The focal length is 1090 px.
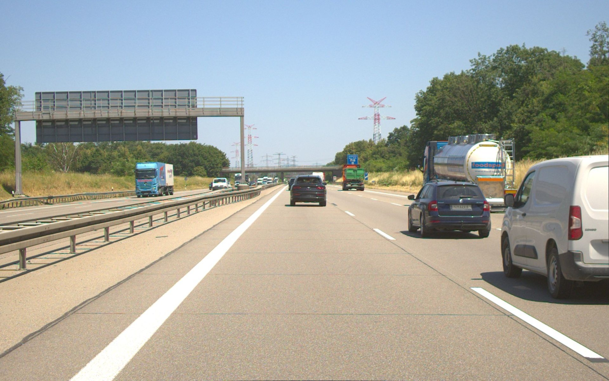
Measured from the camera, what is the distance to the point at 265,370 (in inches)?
342

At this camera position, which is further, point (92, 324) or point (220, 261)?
point (220, 261)

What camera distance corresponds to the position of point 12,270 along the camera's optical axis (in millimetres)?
18084

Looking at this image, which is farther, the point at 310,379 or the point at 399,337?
the point at 399,337

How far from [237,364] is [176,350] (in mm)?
955

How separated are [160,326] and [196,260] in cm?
871

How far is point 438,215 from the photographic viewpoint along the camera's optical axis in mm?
27235

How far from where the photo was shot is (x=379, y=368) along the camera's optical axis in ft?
28.9

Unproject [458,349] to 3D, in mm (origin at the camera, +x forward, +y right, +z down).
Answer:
(9822, 1413, 1457)

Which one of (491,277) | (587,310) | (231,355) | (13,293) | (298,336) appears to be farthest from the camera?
(491,277)

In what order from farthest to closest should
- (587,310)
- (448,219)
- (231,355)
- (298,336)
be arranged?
(448,219)
(587,310)
(298,336)
(231,355)

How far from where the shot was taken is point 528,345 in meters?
10.1

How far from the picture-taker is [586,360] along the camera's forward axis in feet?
30.3

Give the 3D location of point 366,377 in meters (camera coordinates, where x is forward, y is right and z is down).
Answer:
(8.45, 0.49, 1.47)

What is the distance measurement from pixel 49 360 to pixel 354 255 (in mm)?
12528

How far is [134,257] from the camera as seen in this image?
2061 centimetres

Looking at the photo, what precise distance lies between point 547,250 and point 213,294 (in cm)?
446

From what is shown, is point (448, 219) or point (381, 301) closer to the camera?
point (381, 301)

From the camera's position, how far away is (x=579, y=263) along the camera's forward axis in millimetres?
12746

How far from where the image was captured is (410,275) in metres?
17.3

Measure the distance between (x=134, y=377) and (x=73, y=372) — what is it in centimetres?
56

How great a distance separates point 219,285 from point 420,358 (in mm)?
6566

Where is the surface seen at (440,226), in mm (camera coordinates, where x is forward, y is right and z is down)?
(26707, 3383, 968)
